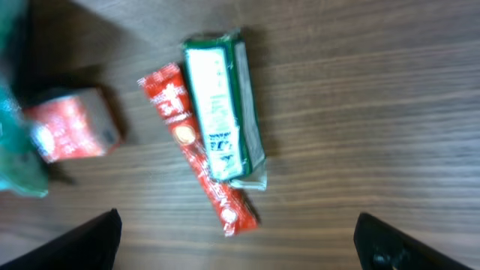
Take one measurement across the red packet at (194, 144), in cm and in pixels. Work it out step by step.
Actual size ~ 15.1 cm
Opposite edges: (157, 72), (241, 232)
Size in pixels = sqrt((241 - 157)**2 + (232 - 72)**2) = 181 px
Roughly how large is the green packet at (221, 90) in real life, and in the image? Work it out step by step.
Actual size ~ 10.6 cm
Opposite edges: (211, 34), (239, 187)
Size in pixels = sqrt((239 - 211)**2 + (187 - 34)**2) = 156 px
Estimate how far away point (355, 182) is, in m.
0.18
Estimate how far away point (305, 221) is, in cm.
20.5
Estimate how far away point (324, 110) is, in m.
0.16
